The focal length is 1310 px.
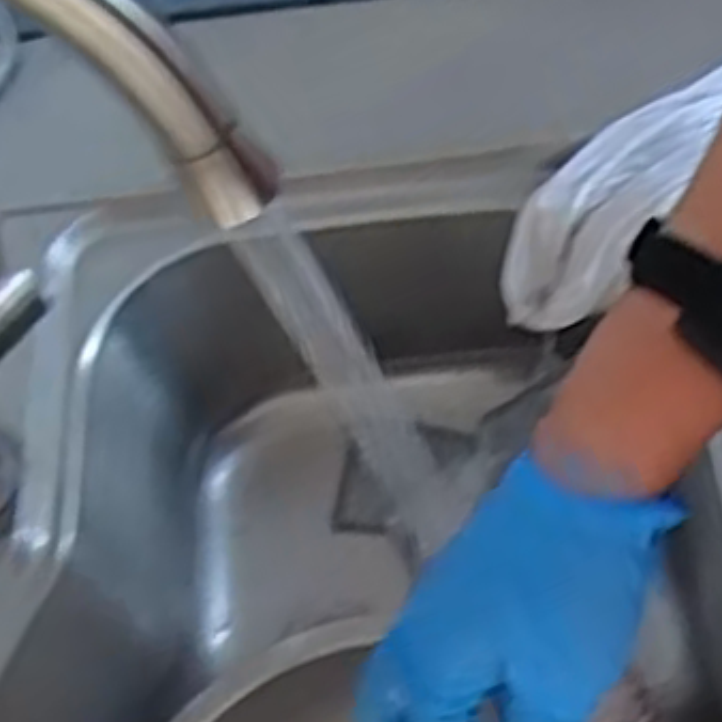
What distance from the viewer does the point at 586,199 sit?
0.665 m

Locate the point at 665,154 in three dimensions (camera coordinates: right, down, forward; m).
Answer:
(0.157, -0.106, 0.656)

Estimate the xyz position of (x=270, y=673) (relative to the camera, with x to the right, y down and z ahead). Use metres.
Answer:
(-0.044, 0.157, 0.691)

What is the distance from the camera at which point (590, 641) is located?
16.40 inches

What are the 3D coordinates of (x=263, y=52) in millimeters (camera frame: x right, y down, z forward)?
(-54, -174, 738)

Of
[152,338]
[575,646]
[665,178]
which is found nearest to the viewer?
[575,646]

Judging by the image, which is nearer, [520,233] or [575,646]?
[575,646]

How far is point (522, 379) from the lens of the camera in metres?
0.790

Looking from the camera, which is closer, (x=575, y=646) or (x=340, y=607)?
(x=575, y=646)

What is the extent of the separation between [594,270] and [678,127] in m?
0.089

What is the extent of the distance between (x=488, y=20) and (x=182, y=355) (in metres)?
0.253

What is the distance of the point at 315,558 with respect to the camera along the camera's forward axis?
2.584 feet

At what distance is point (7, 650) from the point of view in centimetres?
61.7

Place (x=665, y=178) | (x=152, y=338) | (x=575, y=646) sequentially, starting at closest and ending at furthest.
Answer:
(x=575, y=646), (x=665, y=178), (x=152, y=338)

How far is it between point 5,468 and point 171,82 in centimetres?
32.3

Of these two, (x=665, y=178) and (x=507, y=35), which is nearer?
(x=665, y=178)

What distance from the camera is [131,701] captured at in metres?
0.698

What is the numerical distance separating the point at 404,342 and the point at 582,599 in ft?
1.287

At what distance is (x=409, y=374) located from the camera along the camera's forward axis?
0.797 meters

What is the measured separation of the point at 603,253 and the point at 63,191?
328 mm

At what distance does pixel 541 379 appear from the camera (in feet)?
2.556

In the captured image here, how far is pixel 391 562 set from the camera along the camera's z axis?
79.1cm

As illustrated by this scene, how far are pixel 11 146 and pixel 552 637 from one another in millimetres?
477
